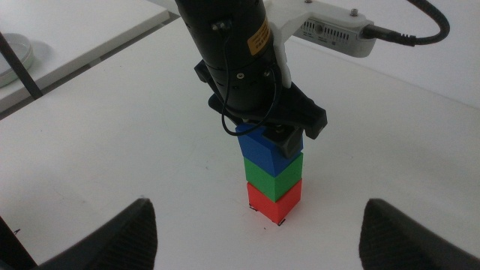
How far would the fingers have to move in a straight line to touch the blue block? Answer: 228 mm
